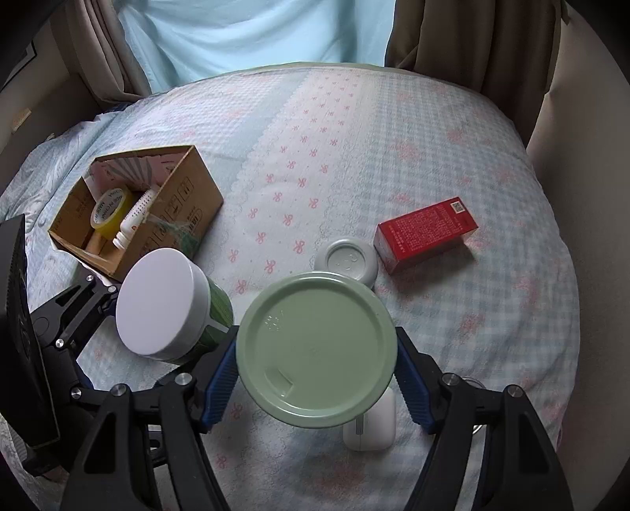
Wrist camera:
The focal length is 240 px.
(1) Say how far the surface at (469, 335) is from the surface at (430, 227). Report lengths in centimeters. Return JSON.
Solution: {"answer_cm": 11.2}
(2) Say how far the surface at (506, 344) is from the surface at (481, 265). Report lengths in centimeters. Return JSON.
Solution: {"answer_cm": 9.1}
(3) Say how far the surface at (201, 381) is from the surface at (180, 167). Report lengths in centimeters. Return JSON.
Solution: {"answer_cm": 22.5}
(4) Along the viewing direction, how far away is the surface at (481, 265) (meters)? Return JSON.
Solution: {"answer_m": 0.219}
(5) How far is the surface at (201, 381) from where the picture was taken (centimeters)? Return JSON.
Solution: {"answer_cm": 7.0}
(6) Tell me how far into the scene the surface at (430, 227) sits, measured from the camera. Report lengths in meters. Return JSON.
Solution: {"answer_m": 0.207}
